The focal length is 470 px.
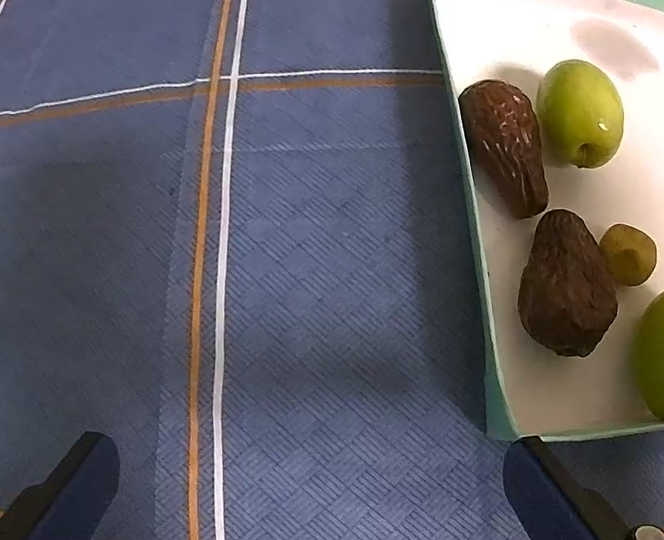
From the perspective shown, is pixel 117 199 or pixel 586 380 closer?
pixel 586 380

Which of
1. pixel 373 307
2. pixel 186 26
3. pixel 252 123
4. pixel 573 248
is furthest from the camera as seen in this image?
pixel 186 26

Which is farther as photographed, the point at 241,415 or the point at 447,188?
the point at 447,188

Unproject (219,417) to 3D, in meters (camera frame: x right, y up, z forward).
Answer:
(-0.040, -0.052, 0.154)

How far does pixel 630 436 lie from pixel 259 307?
0.153 metres

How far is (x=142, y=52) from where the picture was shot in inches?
8.37

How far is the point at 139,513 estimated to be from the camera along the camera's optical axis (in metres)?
0.141

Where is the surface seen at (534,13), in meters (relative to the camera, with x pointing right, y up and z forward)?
(0.113, 0.143, 0.211)

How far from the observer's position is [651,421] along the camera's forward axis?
14.4cm

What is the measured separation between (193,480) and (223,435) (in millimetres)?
20

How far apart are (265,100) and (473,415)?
6.16 inches

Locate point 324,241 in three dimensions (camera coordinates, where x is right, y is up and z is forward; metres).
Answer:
(-0.003, 0.011, 0.174)

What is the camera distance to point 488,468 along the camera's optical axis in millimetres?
144

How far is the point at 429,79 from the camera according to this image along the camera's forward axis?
0.197m

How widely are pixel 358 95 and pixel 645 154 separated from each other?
0.463 feet

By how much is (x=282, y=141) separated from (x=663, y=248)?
17.4 centimetres

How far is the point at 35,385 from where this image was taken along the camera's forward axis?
158 millimetres

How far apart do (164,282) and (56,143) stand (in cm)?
10.3

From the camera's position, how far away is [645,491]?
136 millimetres

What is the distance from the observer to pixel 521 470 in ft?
0.302

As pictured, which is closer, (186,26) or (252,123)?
(252,123)

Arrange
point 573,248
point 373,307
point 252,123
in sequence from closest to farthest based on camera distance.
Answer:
point 573,248, point 373,307, point 252,123

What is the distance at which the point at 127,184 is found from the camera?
186mm
